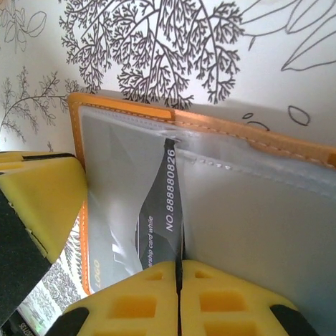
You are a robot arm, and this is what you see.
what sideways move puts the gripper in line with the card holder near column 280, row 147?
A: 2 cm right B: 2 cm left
A
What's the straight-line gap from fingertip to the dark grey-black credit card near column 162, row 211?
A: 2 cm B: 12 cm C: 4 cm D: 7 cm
A
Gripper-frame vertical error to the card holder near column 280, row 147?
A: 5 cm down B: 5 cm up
B
